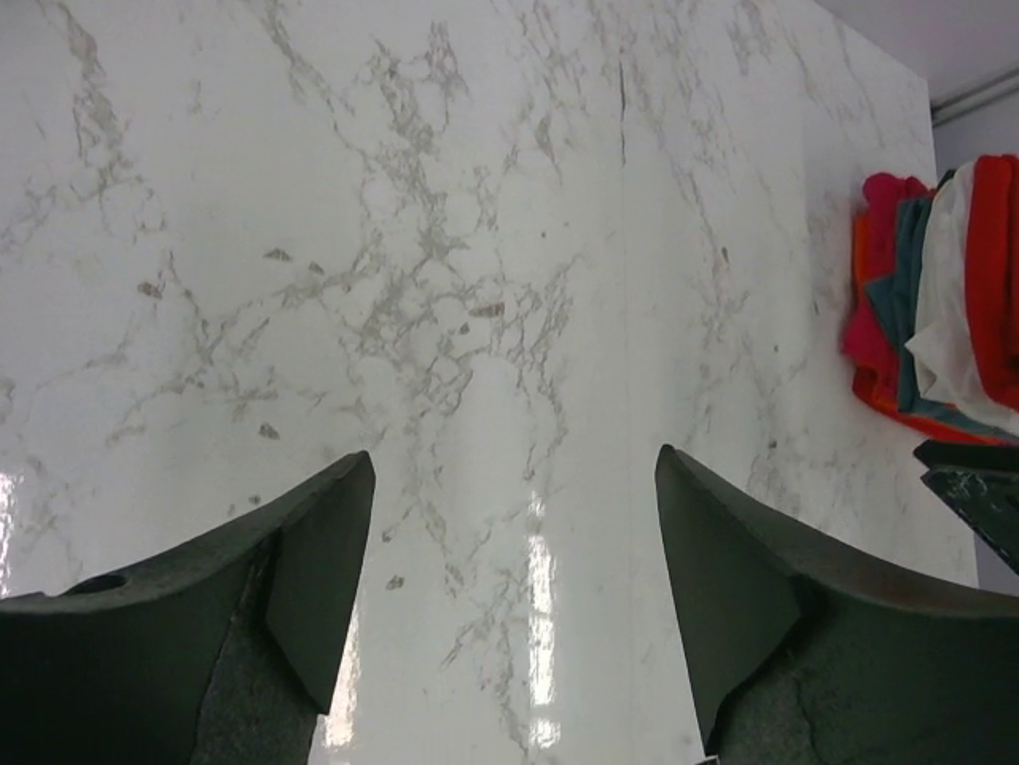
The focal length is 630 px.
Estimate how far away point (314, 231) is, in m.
0.34
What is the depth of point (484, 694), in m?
0.35
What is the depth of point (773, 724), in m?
0.08
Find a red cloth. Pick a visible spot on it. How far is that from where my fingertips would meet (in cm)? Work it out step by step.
Where the fingertips would meet: pixel (511, 463), depth ≈ 14.9 cm
Red cloth: pixel (989, 286), depth ≈ 47.9 cm
Ahead = object depth - fingertip depth = 47.9 - 14.9 = 33.0 cm
Right of the fingertips ≈ 36.8 cm
Down from the fingertips ≈ -9.5 cm
Total distance = sqrt(ahead^2 + right^2 + down^2) = sqrt(33.0^2 + 36.8^2 + (-9.5)^2) = 50.3 cm
